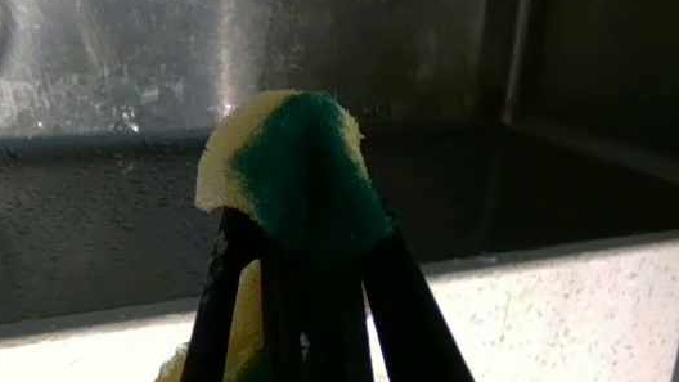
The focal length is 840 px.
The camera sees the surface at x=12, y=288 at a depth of 11 inches.
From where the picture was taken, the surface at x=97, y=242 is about 13 inches away.
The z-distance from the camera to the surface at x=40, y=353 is 10 inches.
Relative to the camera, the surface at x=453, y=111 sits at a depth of 23 inches.
